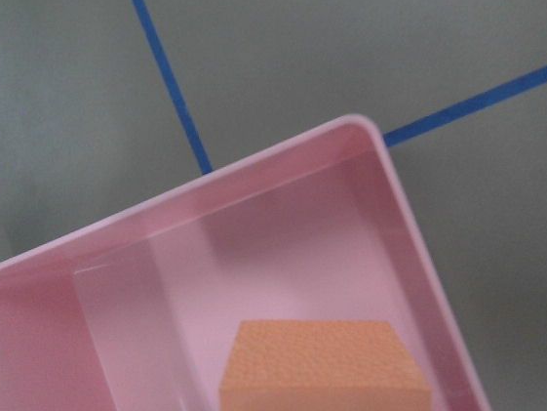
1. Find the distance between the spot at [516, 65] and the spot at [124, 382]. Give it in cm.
About 40.6cm, straight-line.
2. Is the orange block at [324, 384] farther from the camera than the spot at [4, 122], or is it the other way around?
Farther: the spot at [4, 122]
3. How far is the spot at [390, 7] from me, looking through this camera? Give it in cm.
Depth: 31.4cm.
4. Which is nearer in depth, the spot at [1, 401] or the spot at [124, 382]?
The spot at [1, 401] is nearer.
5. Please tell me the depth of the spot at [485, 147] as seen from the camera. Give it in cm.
It's roughly 30.0cm from the lens.
